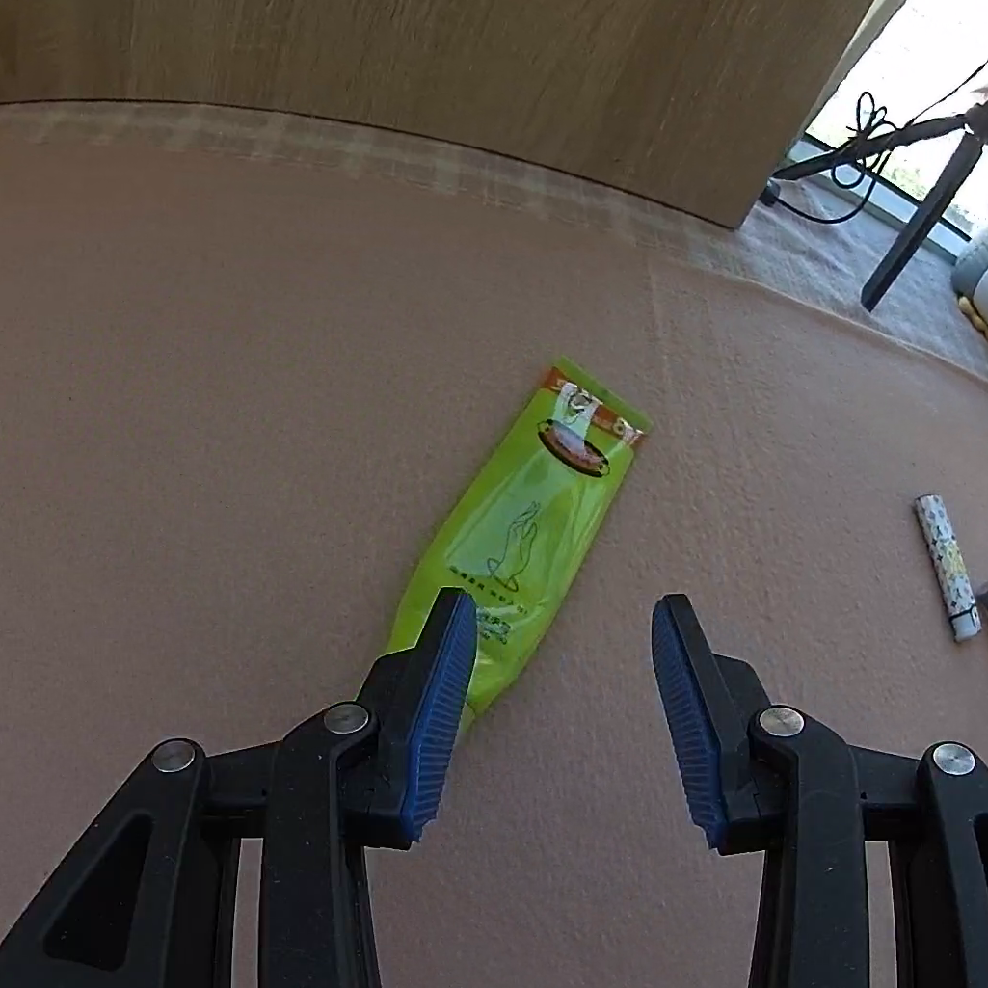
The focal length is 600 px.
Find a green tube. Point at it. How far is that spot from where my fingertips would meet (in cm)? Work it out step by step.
Where the fingertips would meet: at (563, 604), depth ≈ 13.1 cm
Green tube: at (515, 542), depth ≈ 17.9 cm
Forward = object depth - fingertip depth = 17.9 - 13.1 = 4.8 cm
Right of the fingertips ≈ -1.5 cm
Down from the fingertips ≈ -0.7 cm
Distance = sqrt(forward^2 + right^2 + down^2) = sqrt(4.8^2 + (-1.5)^2 + (-0.7)^2) = 5.1 cm
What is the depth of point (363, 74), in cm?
24.8
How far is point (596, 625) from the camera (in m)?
0.189
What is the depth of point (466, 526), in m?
0.175
